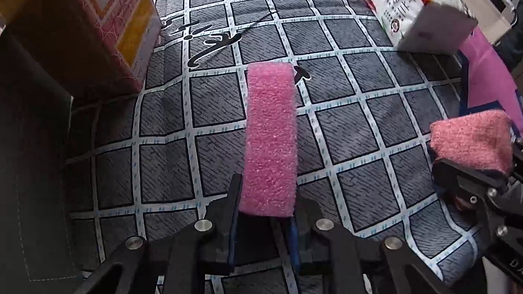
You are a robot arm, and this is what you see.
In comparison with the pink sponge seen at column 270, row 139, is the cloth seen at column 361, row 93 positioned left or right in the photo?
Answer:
right
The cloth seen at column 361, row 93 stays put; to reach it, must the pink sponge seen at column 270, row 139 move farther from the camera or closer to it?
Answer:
farther
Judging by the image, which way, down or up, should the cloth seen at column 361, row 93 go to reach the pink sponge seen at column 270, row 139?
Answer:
down
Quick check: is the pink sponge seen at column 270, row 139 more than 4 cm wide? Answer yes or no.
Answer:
No
